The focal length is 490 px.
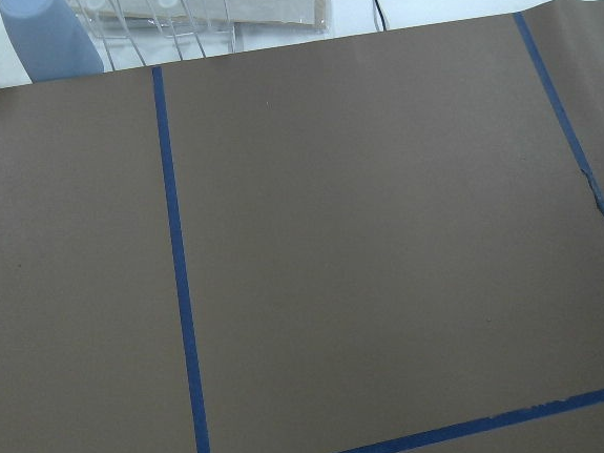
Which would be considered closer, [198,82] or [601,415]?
[601,415]

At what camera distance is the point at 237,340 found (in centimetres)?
42.0

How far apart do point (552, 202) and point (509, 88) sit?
131 millimetres

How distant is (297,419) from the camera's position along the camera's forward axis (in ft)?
1.312

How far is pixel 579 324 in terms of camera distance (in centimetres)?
43.1

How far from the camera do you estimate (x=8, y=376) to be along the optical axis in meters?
0.405

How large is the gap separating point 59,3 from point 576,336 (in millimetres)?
565

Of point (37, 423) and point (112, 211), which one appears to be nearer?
point (37, 423)

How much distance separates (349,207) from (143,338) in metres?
0.217

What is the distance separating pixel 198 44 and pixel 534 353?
53.5cm

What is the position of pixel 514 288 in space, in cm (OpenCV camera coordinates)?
(19.2, 5.6, 44.0)

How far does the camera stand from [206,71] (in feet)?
1.671

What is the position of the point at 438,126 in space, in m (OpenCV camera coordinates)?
(0.139, -0.101, 0.494)

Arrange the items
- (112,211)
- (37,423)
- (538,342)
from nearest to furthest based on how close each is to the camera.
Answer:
1. (37,423)
2. (538,342)
3. (112,211)

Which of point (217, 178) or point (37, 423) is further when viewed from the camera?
point (217, 178)

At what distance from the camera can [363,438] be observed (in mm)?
396

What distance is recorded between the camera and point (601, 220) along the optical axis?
464mm

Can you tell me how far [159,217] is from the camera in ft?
1.493

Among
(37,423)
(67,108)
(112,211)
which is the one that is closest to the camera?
(37,423)

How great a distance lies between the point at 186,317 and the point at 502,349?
27.5cm

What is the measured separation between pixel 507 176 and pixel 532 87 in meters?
0.111

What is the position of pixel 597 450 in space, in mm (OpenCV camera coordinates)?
(242, 183, 397)

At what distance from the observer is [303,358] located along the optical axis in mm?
416
